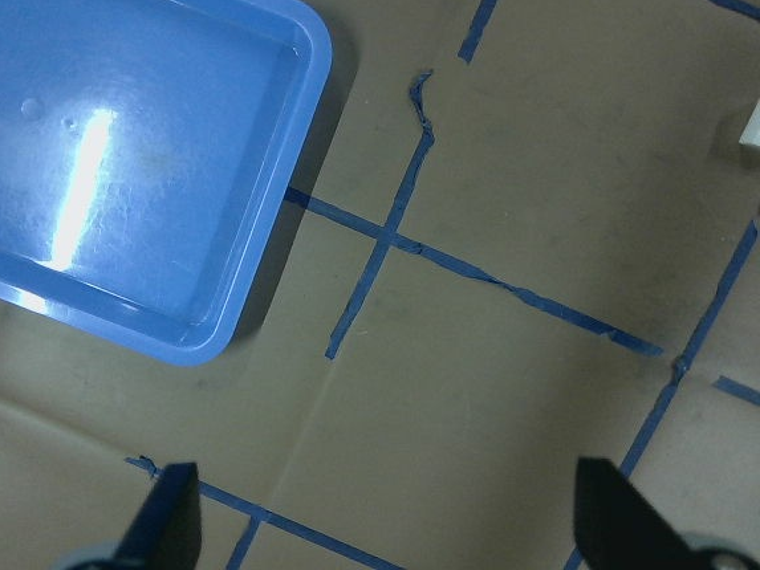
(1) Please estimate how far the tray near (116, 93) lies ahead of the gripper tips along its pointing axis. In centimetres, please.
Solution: 29.7 centimetres forward.
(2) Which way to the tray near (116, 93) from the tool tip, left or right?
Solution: Left, as far as I can tell.
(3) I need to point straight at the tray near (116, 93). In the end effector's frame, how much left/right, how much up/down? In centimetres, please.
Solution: Shift 17.4 centimetres left and 14.6 centimetres up.
